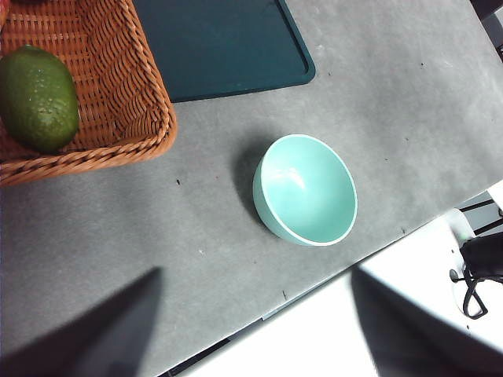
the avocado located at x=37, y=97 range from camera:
25.3 centimeters
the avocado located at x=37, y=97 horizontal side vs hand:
left
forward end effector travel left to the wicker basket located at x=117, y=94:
23.1 centimeters
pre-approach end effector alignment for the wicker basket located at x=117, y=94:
12.9 centimeters left, then 3.7 centimeters up
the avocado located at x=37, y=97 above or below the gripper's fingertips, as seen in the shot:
above
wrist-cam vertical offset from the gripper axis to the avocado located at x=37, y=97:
4.3 centimeters up
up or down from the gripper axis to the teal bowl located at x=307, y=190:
down
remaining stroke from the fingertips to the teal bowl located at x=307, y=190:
29.1 centimeters
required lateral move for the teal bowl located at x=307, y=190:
right
